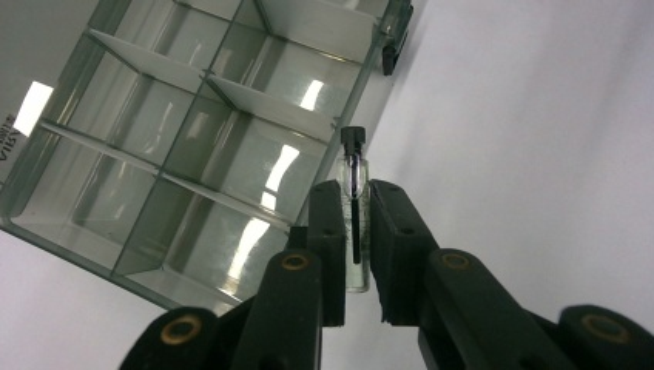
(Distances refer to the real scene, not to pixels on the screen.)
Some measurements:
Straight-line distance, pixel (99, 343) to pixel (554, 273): 9.2 inches.
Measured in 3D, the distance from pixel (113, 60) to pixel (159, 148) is 2.4 inches.
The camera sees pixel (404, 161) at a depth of 6.8 inches.
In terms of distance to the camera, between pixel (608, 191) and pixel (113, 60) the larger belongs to pixel (113, 60).
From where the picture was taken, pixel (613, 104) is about 6.6 inches away.
